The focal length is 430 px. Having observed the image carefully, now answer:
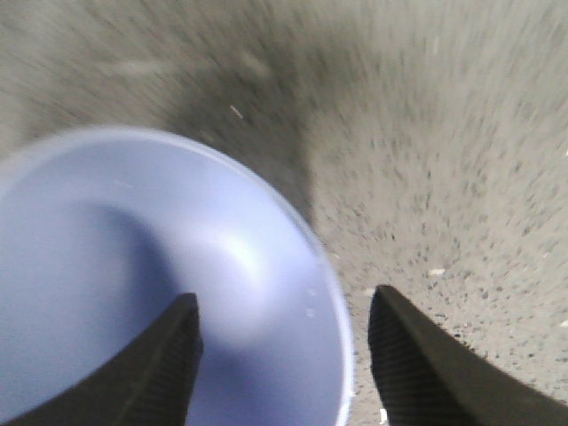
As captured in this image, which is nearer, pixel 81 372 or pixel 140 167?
pixel 140 167

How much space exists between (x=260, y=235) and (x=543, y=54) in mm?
146

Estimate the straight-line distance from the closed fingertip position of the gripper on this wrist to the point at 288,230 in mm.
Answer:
52

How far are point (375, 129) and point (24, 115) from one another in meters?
0.179

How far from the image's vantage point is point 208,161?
154mm

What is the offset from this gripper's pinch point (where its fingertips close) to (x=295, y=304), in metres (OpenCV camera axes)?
(0.002, 0.009, 0.057)

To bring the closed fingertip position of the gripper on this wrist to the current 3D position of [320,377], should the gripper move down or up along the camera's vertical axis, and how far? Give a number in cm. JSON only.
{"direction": "down", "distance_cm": 3.0}

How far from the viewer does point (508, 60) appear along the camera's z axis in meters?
0.193

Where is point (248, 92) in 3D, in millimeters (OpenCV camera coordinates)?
(-19, -53, 209)

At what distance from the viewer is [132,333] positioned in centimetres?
20.2

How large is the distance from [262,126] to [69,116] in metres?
0.100

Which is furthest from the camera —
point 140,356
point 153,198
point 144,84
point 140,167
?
point 144,84

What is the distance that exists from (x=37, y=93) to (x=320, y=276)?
17.6cm

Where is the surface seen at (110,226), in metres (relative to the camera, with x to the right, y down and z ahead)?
(-0.082, 0.011, 0.202)

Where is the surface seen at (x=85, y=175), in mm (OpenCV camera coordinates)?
(-77, -11, 167)

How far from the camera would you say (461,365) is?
3.04 inches

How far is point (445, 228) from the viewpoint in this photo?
0.661 ft

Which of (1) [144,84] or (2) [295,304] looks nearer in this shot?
(2) [295,304]

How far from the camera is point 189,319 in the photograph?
100mm

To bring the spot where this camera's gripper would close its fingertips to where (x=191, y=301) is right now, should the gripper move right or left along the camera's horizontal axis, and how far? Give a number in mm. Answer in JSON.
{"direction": "left", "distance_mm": 24}

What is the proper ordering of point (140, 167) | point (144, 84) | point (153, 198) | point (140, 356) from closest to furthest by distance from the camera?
1. point (140, 356)
2. point (140, 167)
3. point (153, 198)
4. point (144, 84)

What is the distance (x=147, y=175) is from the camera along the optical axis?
0.171 metres

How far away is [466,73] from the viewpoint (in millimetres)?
196

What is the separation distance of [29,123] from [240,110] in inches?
4.39

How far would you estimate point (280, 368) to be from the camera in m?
0.178

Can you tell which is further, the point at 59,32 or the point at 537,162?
the point at 59,32

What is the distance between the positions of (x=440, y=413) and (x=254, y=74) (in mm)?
171
